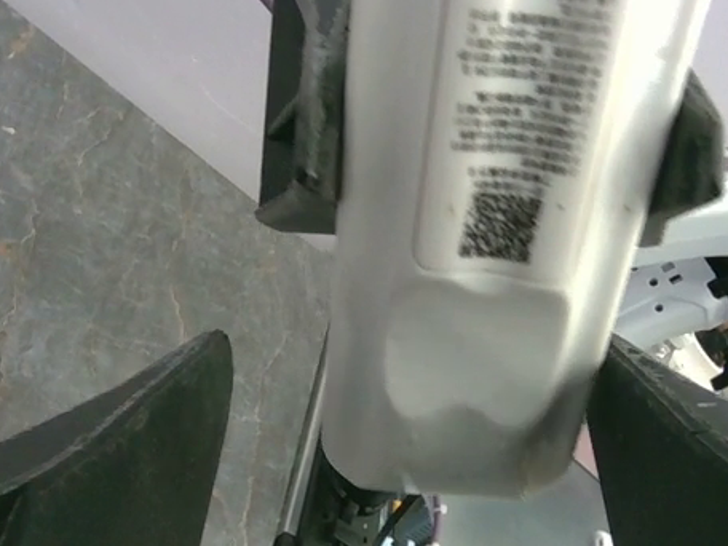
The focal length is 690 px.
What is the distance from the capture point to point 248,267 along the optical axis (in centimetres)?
67.5

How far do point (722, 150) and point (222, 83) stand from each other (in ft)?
2.22

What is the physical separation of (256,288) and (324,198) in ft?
1.84

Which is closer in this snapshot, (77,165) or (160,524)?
(160,524)

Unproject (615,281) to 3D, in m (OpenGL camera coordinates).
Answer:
(0.041, -0.001, -0.110)

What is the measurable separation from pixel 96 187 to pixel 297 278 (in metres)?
0.21

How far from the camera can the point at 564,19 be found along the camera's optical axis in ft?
0.28

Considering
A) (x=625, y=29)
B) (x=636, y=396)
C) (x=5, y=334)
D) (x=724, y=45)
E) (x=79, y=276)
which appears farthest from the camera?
(x=724, y=45)

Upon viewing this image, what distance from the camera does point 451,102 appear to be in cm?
9.5

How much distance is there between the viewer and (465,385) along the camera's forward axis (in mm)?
118

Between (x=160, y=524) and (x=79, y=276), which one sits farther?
(x=79, y=276)

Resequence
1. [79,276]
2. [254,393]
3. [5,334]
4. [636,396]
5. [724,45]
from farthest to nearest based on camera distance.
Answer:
[724,45], [254,393], [79,276], [5,334], [636,396]

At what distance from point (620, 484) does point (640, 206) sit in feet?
0.16

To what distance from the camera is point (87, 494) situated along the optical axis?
0.281 feet

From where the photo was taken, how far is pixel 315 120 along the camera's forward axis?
0.10m

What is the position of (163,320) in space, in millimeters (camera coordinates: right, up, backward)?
(-157, -37, -558)

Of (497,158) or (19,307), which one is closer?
(497,158)

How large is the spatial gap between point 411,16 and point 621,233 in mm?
46

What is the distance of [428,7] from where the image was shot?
0.296 feet

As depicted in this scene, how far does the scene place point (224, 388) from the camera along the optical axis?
0.473 feet

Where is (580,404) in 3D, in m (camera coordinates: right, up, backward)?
(0.039, -0.024, -0.122)

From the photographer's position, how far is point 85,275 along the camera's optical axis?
53.1cm
